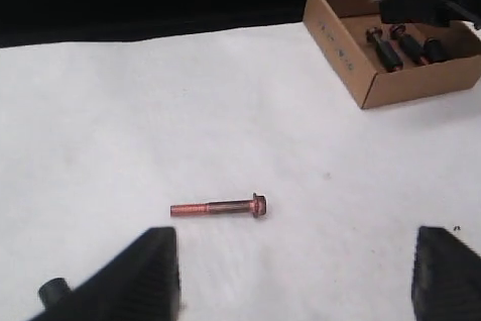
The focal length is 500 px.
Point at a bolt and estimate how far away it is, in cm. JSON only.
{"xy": [218, 207], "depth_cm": 38.7}
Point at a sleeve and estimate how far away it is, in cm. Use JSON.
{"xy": [52, 290], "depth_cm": 31.8}
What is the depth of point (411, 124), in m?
0.505
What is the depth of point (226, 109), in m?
0.473
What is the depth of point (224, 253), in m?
0.372
